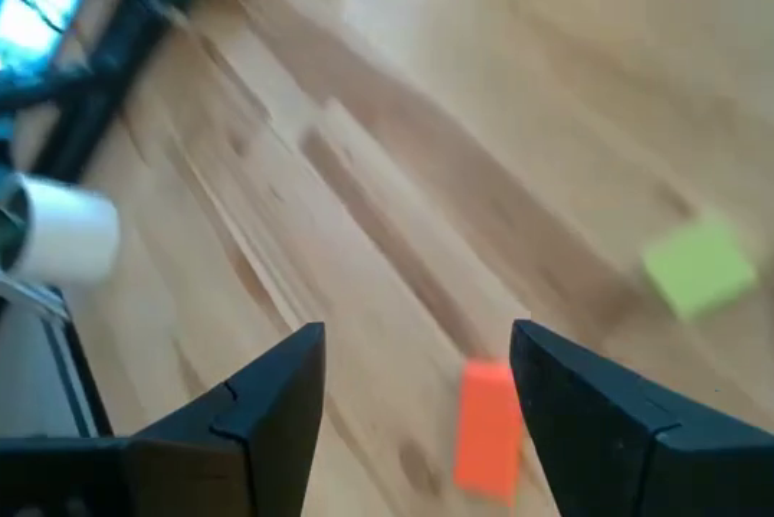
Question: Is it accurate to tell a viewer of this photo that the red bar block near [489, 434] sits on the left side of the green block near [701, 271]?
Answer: Yes.

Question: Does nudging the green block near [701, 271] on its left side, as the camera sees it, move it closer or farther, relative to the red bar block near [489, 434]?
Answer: Farther.

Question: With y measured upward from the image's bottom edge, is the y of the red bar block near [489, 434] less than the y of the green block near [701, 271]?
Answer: Yes.

